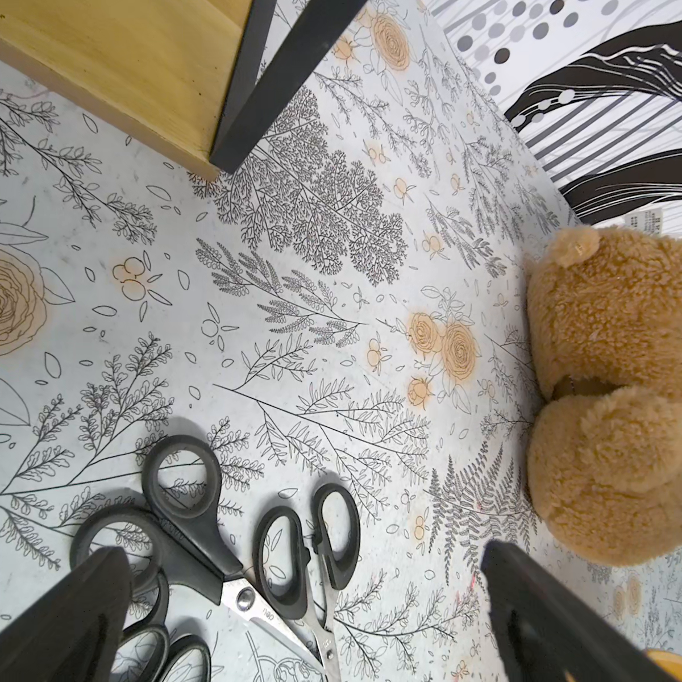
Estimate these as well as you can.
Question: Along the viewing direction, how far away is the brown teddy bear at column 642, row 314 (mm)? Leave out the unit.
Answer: 271

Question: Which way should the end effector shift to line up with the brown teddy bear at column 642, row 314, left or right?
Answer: right

